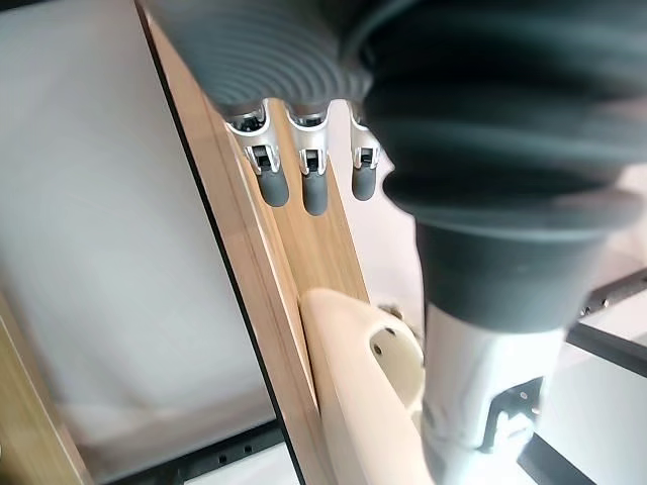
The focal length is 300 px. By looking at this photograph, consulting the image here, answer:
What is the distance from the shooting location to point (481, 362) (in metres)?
0.060

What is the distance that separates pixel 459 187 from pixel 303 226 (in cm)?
25.5

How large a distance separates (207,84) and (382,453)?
0.397 feet

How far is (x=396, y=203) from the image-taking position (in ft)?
0.199

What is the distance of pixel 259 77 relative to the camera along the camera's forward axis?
69mm

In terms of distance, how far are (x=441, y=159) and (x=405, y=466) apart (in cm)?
9.8

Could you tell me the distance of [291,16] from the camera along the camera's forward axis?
0.050 meters

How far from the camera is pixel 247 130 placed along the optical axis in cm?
10.9

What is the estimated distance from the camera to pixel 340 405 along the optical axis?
127 millimetres

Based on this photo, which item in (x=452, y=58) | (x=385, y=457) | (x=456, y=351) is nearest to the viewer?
(x=452, y=58)

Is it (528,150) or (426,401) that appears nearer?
(528,150)

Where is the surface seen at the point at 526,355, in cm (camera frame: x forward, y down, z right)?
(5.8, 2.0, 3.7)

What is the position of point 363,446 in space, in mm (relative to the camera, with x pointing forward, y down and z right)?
(107, 68, 11)

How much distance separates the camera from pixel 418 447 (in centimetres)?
10.5

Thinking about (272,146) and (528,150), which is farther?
(272,146)

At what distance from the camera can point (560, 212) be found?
45 millimetres

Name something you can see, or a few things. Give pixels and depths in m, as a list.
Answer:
- cream slipper (353, 383): 0.134 m

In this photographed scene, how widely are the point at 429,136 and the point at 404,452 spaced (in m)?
0.102
